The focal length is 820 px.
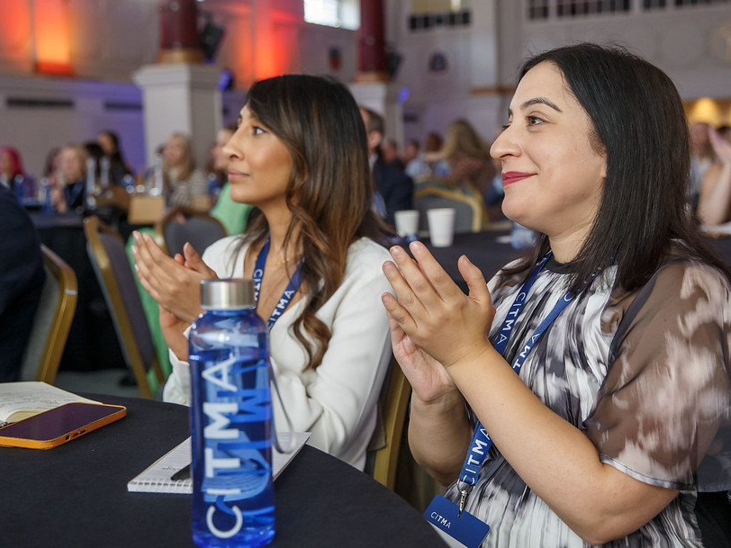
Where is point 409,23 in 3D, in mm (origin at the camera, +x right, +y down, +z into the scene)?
(870, -4982, 16226)

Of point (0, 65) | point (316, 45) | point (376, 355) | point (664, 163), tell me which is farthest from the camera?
point (316, 45)

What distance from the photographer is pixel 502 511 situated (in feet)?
3.53

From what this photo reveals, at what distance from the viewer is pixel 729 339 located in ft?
3.11

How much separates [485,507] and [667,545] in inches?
9.1

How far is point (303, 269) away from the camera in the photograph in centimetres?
162

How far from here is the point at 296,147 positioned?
1702 millimetres

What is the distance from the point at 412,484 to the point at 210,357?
107cm

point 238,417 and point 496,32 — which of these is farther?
point 496,32

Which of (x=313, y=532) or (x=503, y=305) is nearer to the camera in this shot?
(x=313, y=532)

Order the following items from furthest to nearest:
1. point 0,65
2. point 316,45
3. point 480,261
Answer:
1. point 316,45
2. point 0,65
3. point 480,261

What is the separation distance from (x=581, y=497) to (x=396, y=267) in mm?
334

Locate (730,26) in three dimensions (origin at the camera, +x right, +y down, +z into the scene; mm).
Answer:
(6126, -4155, 13546)

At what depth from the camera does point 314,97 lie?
5.60ft

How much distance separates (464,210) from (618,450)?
359cm

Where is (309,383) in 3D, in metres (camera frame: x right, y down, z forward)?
(-0.11, 0.21, 1.55)

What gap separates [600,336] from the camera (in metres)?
1.04

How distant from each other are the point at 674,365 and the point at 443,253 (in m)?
1.72

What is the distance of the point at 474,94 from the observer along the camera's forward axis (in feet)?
50.6

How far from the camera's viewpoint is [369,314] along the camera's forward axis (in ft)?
4.95

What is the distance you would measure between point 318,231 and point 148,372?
1.06 metres

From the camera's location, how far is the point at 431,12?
1595 cm
